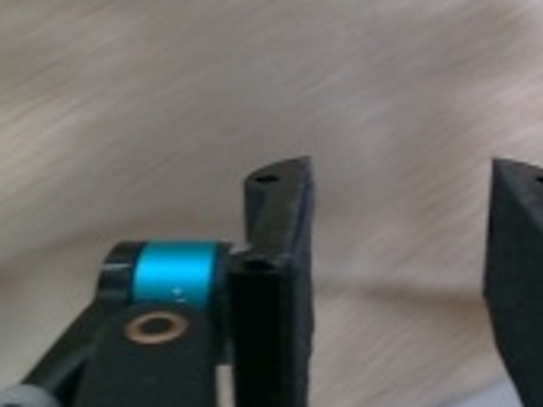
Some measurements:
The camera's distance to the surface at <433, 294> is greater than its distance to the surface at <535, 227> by 7.5 cm.
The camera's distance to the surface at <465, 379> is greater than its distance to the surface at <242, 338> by 7.1 cm.
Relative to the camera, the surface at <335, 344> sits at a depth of 15.3 cm.
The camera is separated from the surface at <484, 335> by 15.5 cm.
